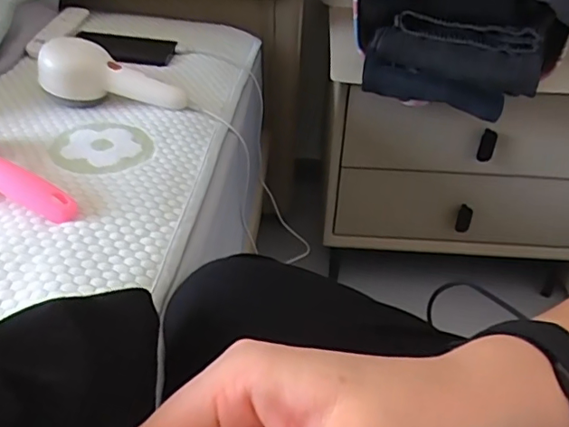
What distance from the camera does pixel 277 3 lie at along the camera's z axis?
0.929 m

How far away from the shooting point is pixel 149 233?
1.569ft

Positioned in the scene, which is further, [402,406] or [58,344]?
[58,344]

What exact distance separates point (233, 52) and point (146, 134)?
27.9cm

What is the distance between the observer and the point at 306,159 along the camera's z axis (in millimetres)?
1340

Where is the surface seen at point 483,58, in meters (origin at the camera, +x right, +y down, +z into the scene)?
(0.255, -0.198, 0.695)

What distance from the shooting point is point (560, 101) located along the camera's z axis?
0.783 meters

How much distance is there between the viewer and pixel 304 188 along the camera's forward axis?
1399 millimetres

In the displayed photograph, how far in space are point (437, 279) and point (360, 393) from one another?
89.5 centimetres

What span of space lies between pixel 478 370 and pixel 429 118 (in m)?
0.656

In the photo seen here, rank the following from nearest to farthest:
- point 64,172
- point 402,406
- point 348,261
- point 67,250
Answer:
point 402,406, point 67,250, point 64,172, point 348,261

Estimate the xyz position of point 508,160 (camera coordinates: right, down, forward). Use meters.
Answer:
(0.358, -0.085, 0.869)

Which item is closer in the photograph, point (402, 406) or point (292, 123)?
point (402, 406)

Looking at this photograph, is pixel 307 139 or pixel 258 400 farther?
pixel 307 139

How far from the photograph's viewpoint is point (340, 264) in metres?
1.017

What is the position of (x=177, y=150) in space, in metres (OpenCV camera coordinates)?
(-0.116, -0.068, 0.588)

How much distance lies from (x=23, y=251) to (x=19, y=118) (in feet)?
0.789

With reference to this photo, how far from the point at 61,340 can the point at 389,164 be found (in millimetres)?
704

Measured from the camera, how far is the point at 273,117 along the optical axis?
3.971 ft

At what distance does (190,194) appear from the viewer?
0.531 metres

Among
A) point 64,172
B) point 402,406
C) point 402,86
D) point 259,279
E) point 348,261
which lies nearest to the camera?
point 402,406

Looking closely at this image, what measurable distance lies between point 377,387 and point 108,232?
353 millimetres

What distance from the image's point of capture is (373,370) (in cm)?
17.9
